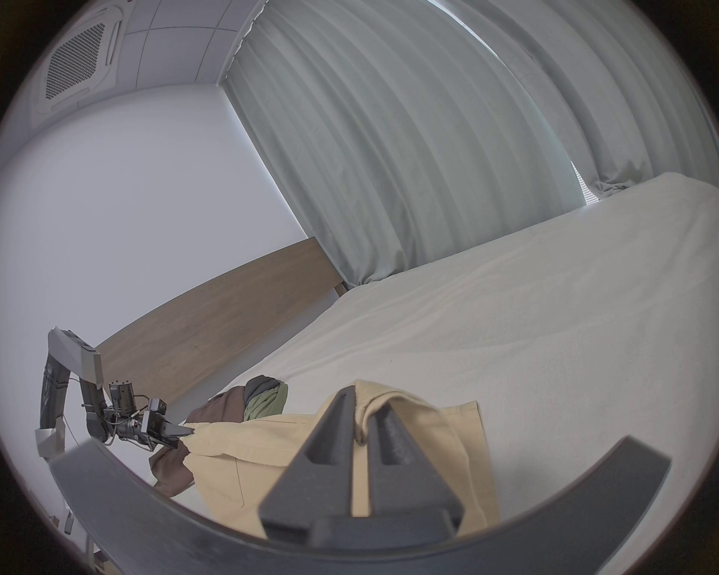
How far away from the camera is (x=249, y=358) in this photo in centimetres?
88.1

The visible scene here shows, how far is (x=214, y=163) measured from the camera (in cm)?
101.1

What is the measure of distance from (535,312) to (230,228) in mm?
1384

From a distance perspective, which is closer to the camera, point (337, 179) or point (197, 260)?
point (197, 260)

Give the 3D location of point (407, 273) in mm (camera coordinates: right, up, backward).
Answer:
(263, 79, -1020)

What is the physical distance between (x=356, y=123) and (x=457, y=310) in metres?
1.064

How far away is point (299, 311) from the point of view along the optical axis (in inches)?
44.23

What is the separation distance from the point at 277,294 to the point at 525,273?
43.82 inches

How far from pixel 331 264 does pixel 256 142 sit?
1.163 metres

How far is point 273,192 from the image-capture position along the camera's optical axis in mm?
1295

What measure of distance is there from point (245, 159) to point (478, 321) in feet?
5.706

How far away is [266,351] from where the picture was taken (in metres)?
0.950

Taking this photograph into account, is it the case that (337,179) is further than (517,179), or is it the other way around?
(337,179)

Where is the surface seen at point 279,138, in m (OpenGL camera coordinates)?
(-0.548, 1.049, -1.088)

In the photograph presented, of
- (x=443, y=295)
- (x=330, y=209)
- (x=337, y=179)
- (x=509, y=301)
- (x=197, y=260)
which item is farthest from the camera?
(x=330, y=209)

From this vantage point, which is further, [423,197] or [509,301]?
[423,197]

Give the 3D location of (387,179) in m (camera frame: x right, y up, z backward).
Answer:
(0.155, 0.582, -0.949)

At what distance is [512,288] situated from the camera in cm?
35.5

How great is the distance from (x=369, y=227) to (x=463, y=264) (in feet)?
2.007

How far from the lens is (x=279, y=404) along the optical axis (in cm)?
40.1

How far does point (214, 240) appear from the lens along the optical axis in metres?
0.944

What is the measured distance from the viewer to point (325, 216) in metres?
1.238

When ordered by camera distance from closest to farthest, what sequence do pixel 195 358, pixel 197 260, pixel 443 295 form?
pixel 443 295 < pixel 195 358 < pixel 197 260
